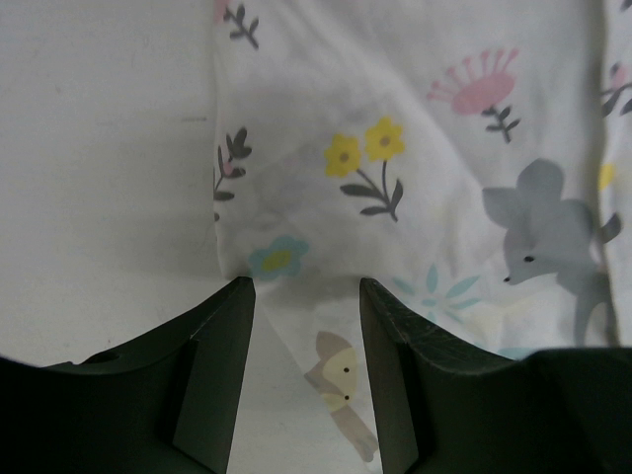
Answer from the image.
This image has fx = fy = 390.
What's the z-distance of the point at (523,48) from the camera, in centimetres?
Answer:
12.1 centimetres
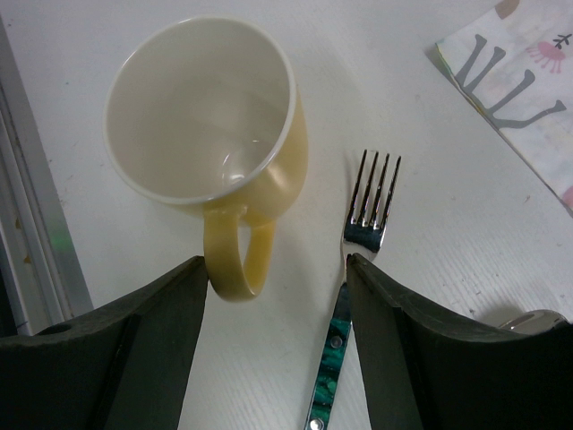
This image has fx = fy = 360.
What's the z-distance of the point at (290,165) from the camera, in centimetres?
Answer:
15.7 centimetres
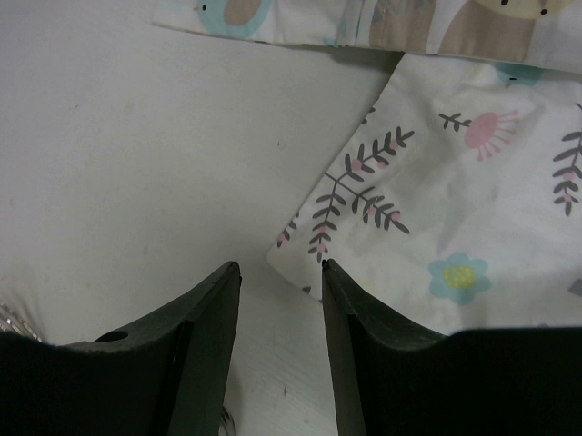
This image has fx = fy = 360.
What's the z-distance of the point at (24,197) from the camera, in centimetres?
Answer:
20.3 centimetres
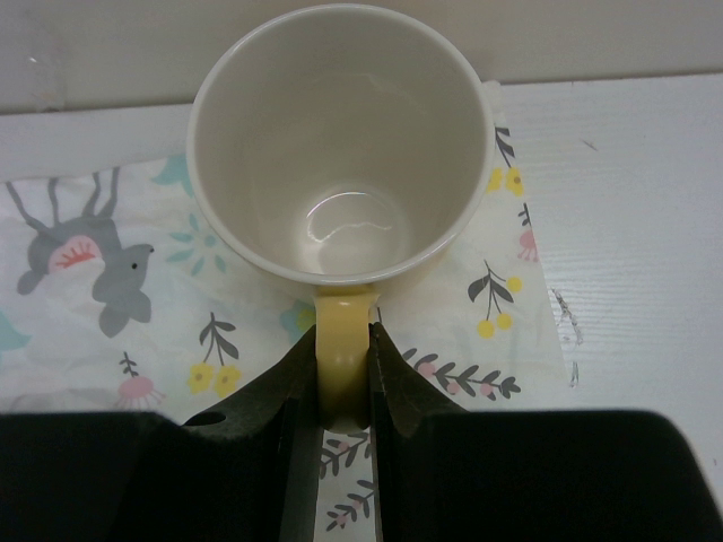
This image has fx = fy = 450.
What's the z-distance of the point at (156,383) from the camera, in centimetres?
Answer:
21.2 centimetres
